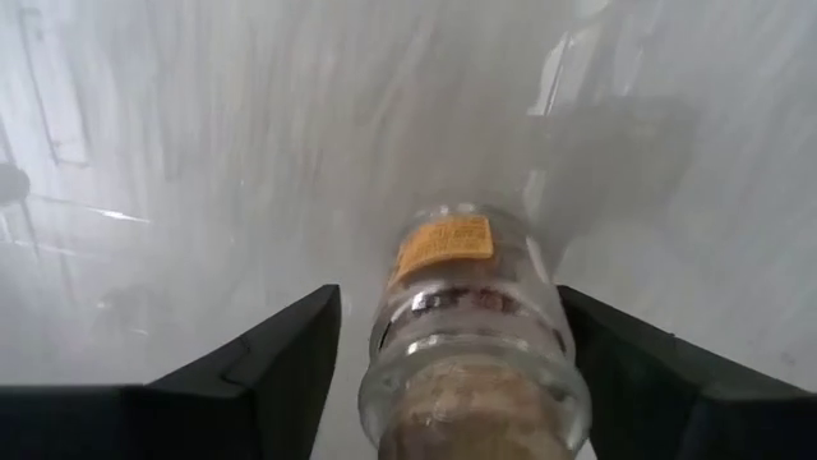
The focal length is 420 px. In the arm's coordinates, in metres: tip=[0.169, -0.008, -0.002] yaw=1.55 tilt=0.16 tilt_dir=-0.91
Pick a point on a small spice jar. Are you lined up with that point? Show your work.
Small spice jar: pixel (475, 389)
Where the gripper would land: (450, 288)
Error right in the image ≈ 0.006 m
Error up in the image ≈ 0.021 m, ignoring height (the point only appears below the landing spot because of the viewpoint)
Image right, in the arm's axes = (cos(yaw), sin(yaw)) = (cos(1.55), sin(1.55)) = (0.021, 1.000)
Image up, in the arm's axes = (-sin(yaw), cos(yaw)) = (-1.000, 0.021)
Move = error right × image right + error up × image up = 0.006 × (0.021, 1.000) + 0.021 × (-1.000, 0.021) = (-0.021, 0.006) m
Target = tip + move = (0.169, -0.008) + (-0.021, 0.006) = (0.148, -0.002) m
Length of the move = √((-0.021)² + 0.006²) = 0.022 m
Lined up (within 0.02 m)? 0.022 ≥ 0.02, so no
